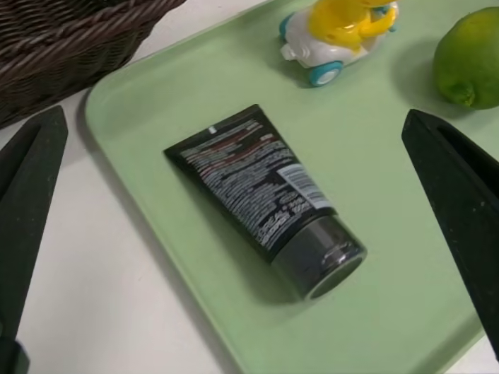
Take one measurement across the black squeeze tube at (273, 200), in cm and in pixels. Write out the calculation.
Actual size ~ 5.3 cm
Edge pixels: (237, 228), (307, 175)
Apparent size = sqrt((307 - 237)**2 + (228 - 175)**2) = 88 px
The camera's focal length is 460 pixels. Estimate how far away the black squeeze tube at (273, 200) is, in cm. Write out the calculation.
Depth = focal length * actual size / apparent size = 460 * 5.3 / 88 = 27.7 cm
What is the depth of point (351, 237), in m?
0.251
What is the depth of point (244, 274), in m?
0.277
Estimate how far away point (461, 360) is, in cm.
26.3
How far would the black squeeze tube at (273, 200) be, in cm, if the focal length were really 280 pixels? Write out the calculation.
Depth = focal length * actual size / apparent size = 280 * 5.3 / 88 = 16.9 cm
